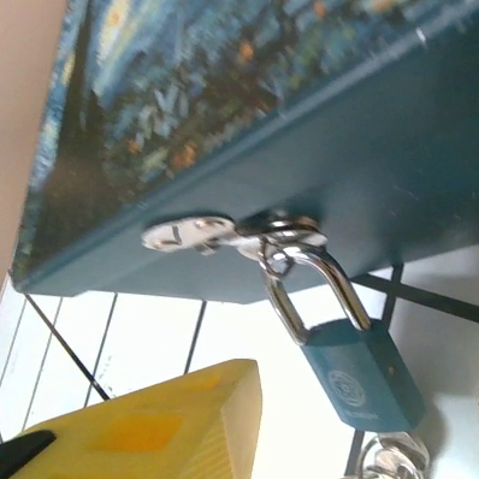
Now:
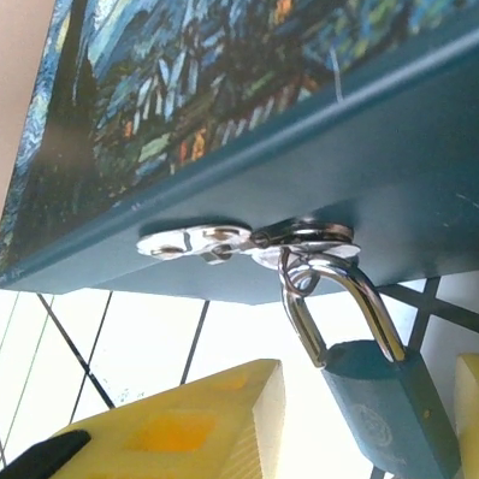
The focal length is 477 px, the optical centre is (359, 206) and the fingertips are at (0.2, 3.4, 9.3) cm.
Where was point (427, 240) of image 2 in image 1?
[384, 229]
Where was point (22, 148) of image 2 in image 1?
[34, 170]
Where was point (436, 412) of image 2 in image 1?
[399, 369]
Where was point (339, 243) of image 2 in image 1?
[309, 233]
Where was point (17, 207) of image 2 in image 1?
[34, 221]
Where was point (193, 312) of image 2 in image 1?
[191, 314]
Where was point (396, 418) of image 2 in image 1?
[366, 377]
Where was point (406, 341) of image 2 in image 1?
[374, 316]
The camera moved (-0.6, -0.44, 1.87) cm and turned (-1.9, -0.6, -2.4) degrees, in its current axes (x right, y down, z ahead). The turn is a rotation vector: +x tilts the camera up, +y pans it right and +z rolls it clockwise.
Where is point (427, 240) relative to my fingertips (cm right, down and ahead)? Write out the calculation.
Match in image 1: (384, 229)
Lens distortion: small
Without the rotation = (384, 229) rotated by (1.9, 0.6, 2.4) degrees = (388, 214)
Parallax in x = 388 - 427 = -39 px
Pixels from centre = 388 - 359 = 29 px
Depth = (focal length · move right - pixels from centre · move ahead) / parallax = (477 · (-0.6) - 29 · 1.87) / (-39) = (-286.2 - 54.23) / (-39) = -340.43 / (-39) = 8.7 cm
Right of the camera = (x - centre x) · depth / focal length = (427 - 359) · 8.7 / 477 = 1.2 cm
Down from the camera = (y - centre y) · depth / focal length = (240 - 206) · 8.7 / 477 = 0.6 cm
Offset = (right, down, depth) - fingertips = (1.2, 0.6, 8.7) - (0.2, 3.4, 9.3) = (1.0, -2.8, -0.6) cm
Between the fingers? no
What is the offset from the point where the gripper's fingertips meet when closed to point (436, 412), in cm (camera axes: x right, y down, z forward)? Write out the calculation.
Match in image 1: (399, 369)
Lens distortion: small
Without the rotation = (399, 369) rotated by (1.9, 0.6, 2.4) degrees = (397, 353)
Parallax in y = 353 - 412 = -59 px
Pixels from centre = 353 - 206 = 147 px
Depth = (focal length · move down - pixels from centre · move ahead) / parallax = (477 · (-0.44) - 147 · 1.87) / (-59) = (-209.88 - 274.89) / (-59) = -484.77 / (-59) = 8.2 cm
Right of the camera = (x - centre x) · depth / focal length = (436 - 359) · 8.2 / 477 = 1.3 cm
Down from the camera = (y - centre y) · depth / focal length = (412 - 206) · 8.2 / 477 = 3.5 cm
Offset = (right, down, depth) - fingertips = (1.3, 3.5, 8.2) - (0.2, 3.4, 9.3) = (1.1, 0.1, -1.1) cm
Between the fingers? yes
